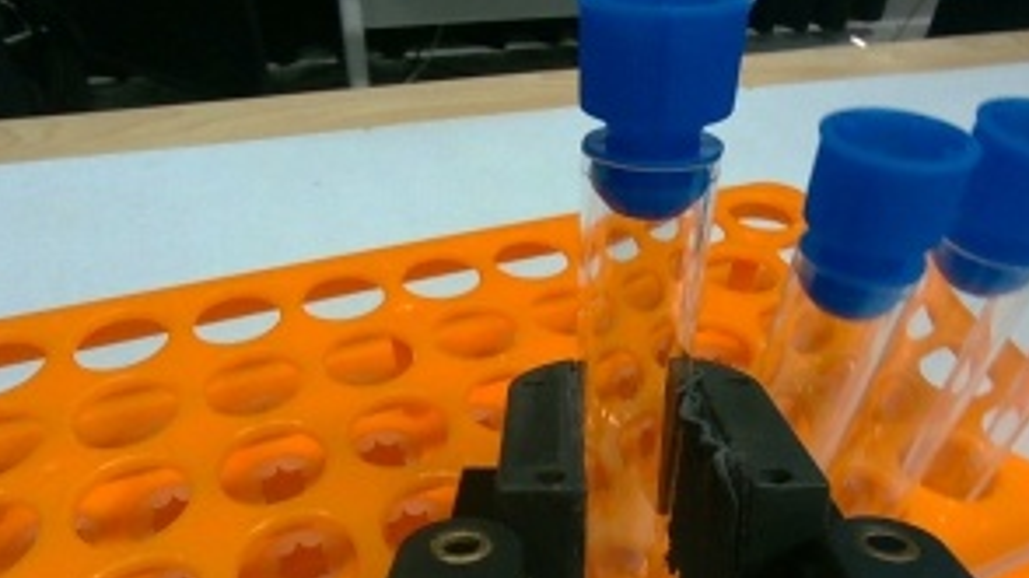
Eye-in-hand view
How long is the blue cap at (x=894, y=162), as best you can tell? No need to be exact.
2 cm.

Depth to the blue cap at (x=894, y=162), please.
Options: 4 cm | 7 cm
7 cm

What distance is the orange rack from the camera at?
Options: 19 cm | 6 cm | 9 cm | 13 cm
13 cm

